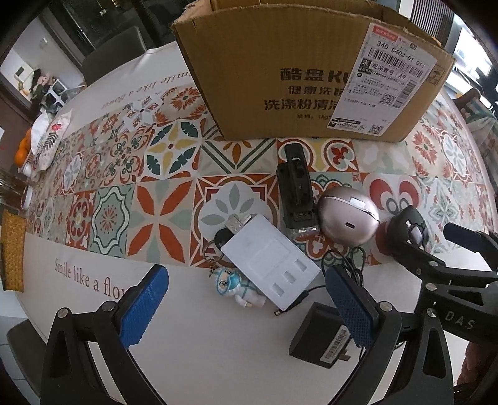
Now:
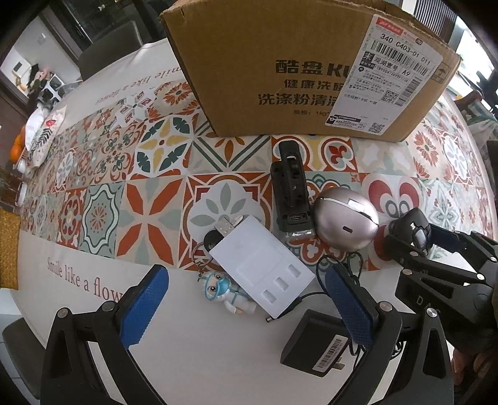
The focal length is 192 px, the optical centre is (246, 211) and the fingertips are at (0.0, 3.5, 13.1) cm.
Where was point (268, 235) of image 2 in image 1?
[275, 232]
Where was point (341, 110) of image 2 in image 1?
[342, 113]
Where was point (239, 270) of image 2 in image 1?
[249, 265]
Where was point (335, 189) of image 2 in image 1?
[337, 188]
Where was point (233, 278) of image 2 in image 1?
[243, 273]
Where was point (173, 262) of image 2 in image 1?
[184, 260]
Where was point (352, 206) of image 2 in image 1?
[354, 204]
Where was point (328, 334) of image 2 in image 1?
[334, 325]
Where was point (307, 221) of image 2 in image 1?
[312, 218]
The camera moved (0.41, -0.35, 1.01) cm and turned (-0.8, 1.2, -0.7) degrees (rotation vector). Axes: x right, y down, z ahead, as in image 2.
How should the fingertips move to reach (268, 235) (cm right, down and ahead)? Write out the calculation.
Same point in image 1: (275, 232)
Lens distortion: small
Corrected for the turn = (275, 232) rotated by (0.8, -1.2, 0.7) degrees = (271, 230)
Disparity in y = 230 - 235 = -5 px, too small to triangulate
Estimated depth ~ 15.2 cm
Right of the camera = (x - centre x) * depth / focal length = (268 - 246) * 15.2 / 192 = 1.7 cm
Down from the camera = (y - centre y) * depth / focal length = (235 - 211) * 15.2 / 192 = 1.9 cm
From the fingertips = (right, down, depth) - fingertips = (1.7, 1.9, 15.2) - (0.0, 3.5, 13.1) = (1.7, -1.6, 2.1) cm
Between the fingers? no
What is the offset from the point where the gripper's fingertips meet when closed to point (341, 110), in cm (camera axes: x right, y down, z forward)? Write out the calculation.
Same point in image 1: (342, 113)
Lens distortion: too large to triangulate
Estimated depth ~ 13.7 cm
Right of the camera ~ 8.3 cm
Down from the camera ~ -9.0 cm
From the fingertips = (right, down, depth) - fingertips = (8.3, -9.0, 13.7) - (0.0, 3.5, 13.1) = (8.3, -12.5, 0.6) cm
Between the fingers? no
